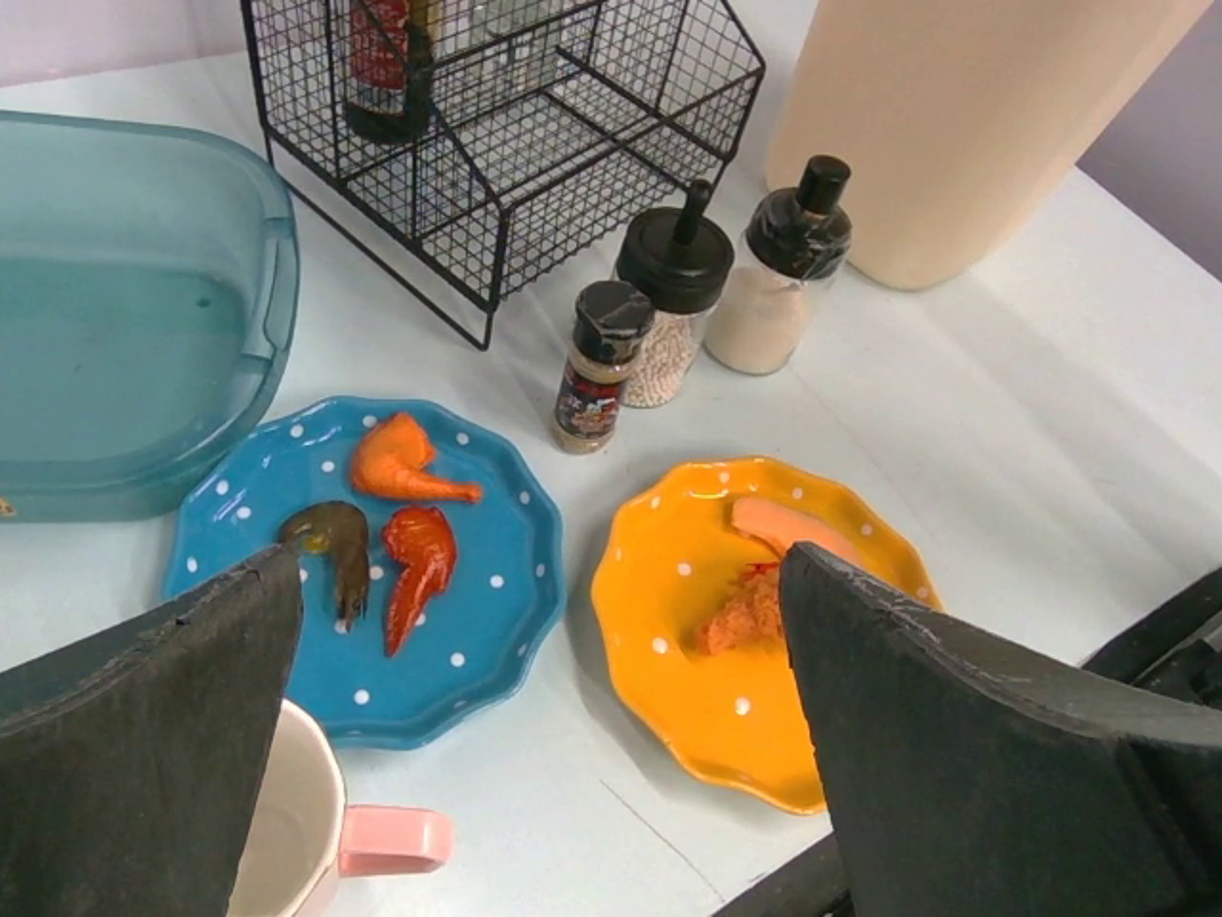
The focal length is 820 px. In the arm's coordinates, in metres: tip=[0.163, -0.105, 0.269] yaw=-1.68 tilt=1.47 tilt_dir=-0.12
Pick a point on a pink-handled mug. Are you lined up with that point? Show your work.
Pink-handled mug: at (319, 841)
Where the gripper would land if it went straight down: (466, 834)
Offset right in the picture: about -0.052 m
Offset up in the picture: about -0.022 m
Picture right, in the arm's axes = (cos(yaw), sin(yaw)) = (cos(-1.68), sin(-1.68)) = (-0.109, -0.994)
Picture up, in the arm's axes = (-sin(yaw), cos(yaw)) = (0.994, -0.109)
Move = offset right * picture right + offset up * picture up = -0.052 * (-0.109, -0.994) + (-0.022) * (0.994, -0.109) = (-0.016, 0.054) m
New position = tip + move = (0.163, -0.105) + (-0.016, 0.054) = (0.147, -0.051) m
Length of the move = sqrt((-0.016)^2 + 0.054^2) = 0.056 m
Lined up (within 0.02 m)? 0.056 >= 0.02, so no
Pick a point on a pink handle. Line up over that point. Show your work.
Pink handle: at (392, 839)
Where the gripper would land if it went straight down: (466, 834)
Offset right in the picture: about -0.029 m
Offset up in the picture: about -0.019 m
Picture right, in the arm's axes = (cos(yaw), sin(yaw)) = (cos(-1.68), sin(-1.68)) = (-0.109, -0.994)
Picture up, in the arm's axes = (-sin(yaw), cos(yaw)) = (0.994, -0.109)
Move = offset right * picture right + offset up * picture up = -0.029 * (-0.109, -0.994) + (-0.019) * (0.994, -0.109) = (-0.016, 0.031) m
New position = tip + move = (0.163, -0.105) + (-0.016, 0.031) = (0.147, -0.074) m
Length of the move = sqrt((-0.016)^2 + 0.031^2) = 0.035 m
Already lined up (within 0.02 m)? 0.035 >= 0.02, so no
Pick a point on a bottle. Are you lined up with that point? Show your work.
Bottle: at (797, 234)
Where the gripper would land if it went straight down: (466, 834)
Offset right in the picture: about 0.167 m
Offset up in the picture: about 0.304 m
Picture right, in the arm's axes = (cos(yaw), sin(yaw)) = (cos(-1.68), sin(-1.68)) = (-0.109, -0.994)
Picture up, in the arm's axes = (-sin(yaw), cos(yaw)) = (0.994, -0.109)
Move = offset right * picture right + offset up * picture up = 0.167 * (-0.109, -0.994) + 0.304 * (0.994, -0.109) = (0.284, -0.199) m
New position = tip + move = (0.163, -0.105) + (0.284, -0.199) = (0.447, -0.304) m
Length of the move = sqrt(0.284^2 + (-0.199)^2) = 0.347 m
Lined up (within 0.02 m)? 0.347 >= 0.02, so no
